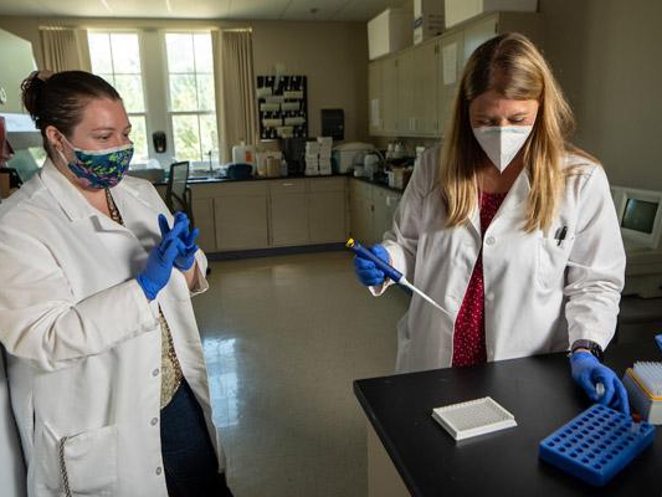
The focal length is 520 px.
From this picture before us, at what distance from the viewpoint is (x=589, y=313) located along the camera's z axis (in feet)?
3.71

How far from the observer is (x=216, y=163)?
621 cm

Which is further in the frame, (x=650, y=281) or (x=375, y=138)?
(x=375, y=138)

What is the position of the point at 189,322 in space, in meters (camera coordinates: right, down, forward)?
(-0.37, 0.19, 1.37)

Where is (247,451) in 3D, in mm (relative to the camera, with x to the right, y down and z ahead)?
(-355, 867, 2243)

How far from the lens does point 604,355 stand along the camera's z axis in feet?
3.74

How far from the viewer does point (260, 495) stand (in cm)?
199

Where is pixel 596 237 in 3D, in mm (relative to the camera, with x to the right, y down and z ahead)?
(605, -24, 1182)

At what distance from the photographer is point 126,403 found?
45.9 inches

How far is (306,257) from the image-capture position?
18.3 feet

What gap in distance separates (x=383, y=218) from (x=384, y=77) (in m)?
1.44

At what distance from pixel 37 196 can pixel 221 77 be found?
16.7ft

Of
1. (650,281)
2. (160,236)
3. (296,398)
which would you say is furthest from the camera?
(296,398)

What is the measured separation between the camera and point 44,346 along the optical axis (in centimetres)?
98

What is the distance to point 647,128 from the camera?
8.29ft

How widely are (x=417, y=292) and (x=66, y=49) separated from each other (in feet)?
18.3

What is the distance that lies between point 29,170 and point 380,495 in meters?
2.14

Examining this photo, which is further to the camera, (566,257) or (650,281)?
(650,281)

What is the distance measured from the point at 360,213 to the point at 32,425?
4.42m

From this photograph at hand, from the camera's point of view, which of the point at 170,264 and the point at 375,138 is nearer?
the point at 170,264

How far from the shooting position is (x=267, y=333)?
3.53 metres

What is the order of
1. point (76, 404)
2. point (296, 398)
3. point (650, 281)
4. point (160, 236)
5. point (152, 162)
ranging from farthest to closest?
point (152, 162) → point (296, 398) → point (650, 281) → point (160, 236) → point (76, 404)

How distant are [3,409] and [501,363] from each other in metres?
1.06
